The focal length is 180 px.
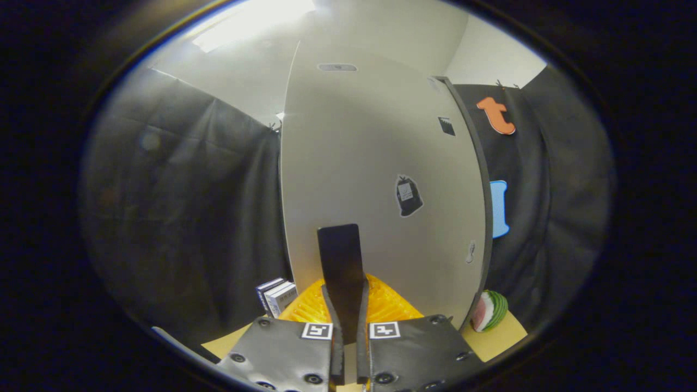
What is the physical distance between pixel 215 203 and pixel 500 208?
127.4cm

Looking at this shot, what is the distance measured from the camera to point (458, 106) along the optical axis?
0.856 ft

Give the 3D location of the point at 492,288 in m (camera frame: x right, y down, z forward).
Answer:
(0.744, 0.529, 0.625)

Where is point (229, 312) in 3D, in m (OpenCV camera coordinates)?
(-0.583, 0.592, 0.523)

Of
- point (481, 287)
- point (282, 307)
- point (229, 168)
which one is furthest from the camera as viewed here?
point (229, 168)

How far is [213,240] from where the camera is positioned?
576mm

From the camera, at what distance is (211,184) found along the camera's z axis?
0.593 meters

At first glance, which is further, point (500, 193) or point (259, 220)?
point (259, 220)

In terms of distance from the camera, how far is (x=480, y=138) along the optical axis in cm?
62.8

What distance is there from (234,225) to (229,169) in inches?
11.87

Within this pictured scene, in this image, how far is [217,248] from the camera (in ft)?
1.926

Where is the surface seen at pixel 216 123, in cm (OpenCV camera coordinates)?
(-64.6, -43.1, 56.8)

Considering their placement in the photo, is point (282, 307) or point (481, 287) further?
point (282, 307)

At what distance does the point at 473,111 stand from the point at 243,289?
150.7cm

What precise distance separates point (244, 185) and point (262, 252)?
40.4cm

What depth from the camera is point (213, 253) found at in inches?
22.24

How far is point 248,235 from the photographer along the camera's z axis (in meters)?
0.742

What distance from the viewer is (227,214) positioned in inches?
26.48

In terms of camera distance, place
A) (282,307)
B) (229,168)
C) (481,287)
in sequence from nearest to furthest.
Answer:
(481,287) → (282,307) → (229,168)

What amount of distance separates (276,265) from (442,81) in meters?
1.143

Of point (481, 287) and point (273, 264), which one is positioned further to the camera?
point (273, 264)

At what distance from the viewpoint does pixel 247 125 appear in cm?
78.0

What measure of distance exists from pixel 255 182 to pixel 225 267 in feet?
1.714
